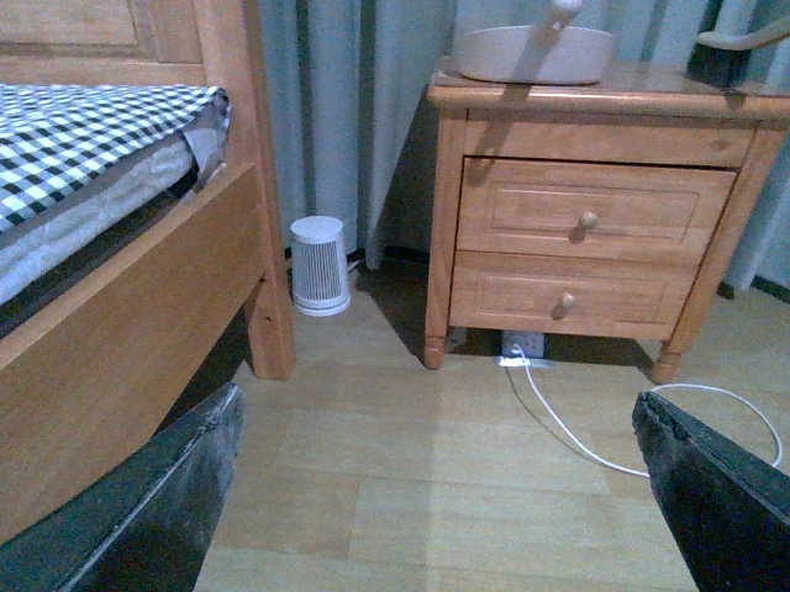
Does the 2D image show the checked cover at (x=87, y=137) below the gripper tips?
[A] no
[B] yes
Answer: A
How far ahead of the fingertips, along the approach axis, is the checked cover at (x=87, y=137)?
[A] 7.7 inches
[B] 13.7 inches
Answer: B
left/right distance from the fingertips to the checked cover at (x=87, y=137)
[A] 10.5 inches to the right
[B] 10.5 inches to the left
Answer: B
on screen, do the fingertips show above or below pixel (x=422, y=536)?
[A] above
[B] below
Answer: A
